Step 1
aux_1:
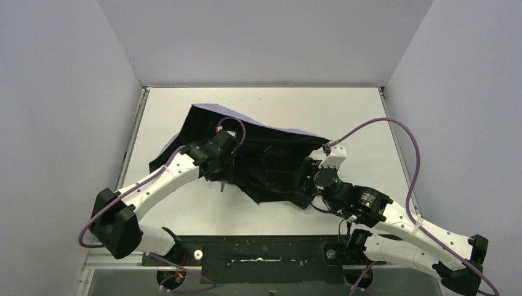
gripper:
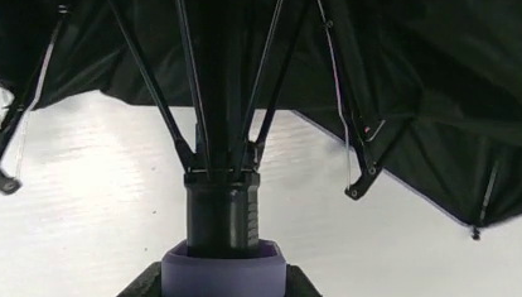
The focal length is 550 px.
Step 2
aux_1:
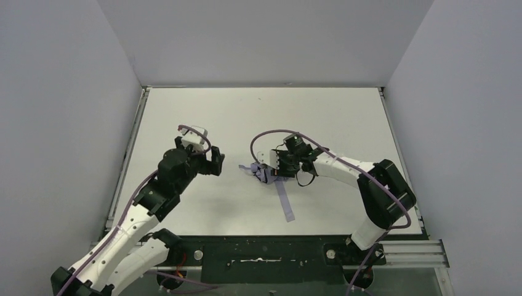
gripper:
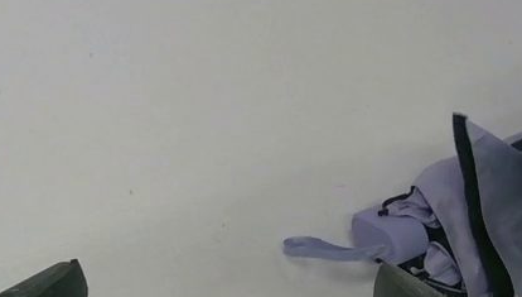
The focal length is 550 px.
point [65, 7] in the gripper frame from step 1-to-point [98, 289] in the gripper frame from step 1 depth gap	5.8 cm
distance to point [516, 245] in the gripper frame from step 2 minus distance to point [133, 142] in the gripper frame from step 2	-6.9 cm
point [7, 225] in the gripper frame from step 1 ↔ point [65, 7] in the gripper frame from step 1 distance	10.8 cm
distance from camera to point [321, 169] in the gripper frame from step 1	25.1 cm
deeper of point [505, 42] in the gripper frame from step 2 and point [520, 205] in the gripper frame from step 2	point [505, 42] in the gripper frame from step 2
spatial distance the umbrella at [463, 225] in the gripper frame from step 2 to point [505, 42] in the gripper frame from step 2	20.8 cm
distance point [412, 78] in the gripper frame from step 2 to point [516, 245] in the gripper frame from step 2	16.6 cm
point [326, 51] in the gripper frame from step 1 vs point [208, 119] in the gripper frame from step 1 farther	point [326, 51] in the gripper frame from step 1
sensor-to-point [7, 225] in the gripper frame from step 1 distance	25.0 cm
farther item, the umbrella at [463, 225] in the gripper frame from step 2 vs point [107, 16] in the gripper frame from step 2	point [107, 16] in the gripper frame from step 2
